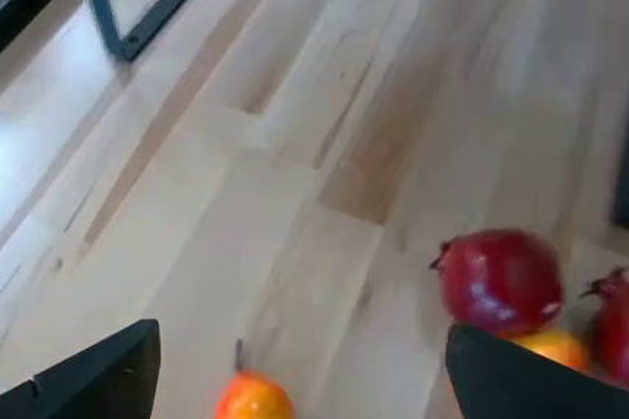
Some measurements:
Measured from the fingertips, the small orange fruit at 252,416 is 8 centimetres away.
